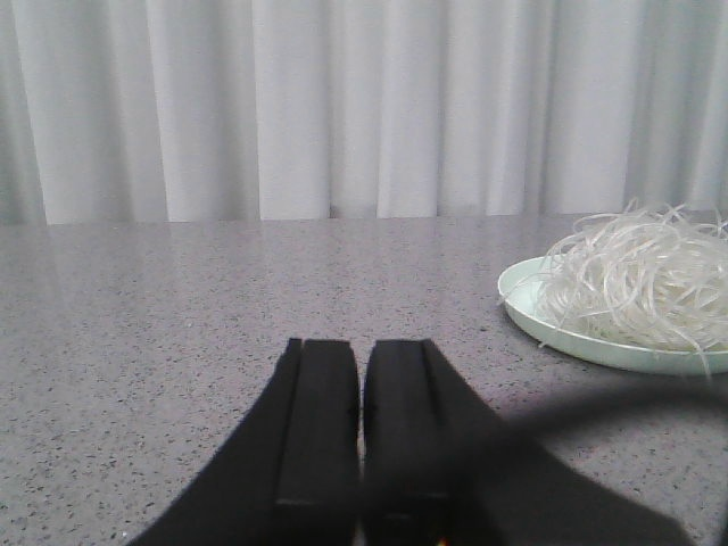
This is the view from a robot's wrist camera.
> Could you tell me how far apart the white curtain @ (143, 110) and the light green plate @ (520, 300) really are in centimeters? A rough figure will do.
Roughly 54 centimeters.
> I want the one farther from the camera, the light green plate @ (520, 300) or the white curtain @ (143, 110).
The white curtain, it's more distant.
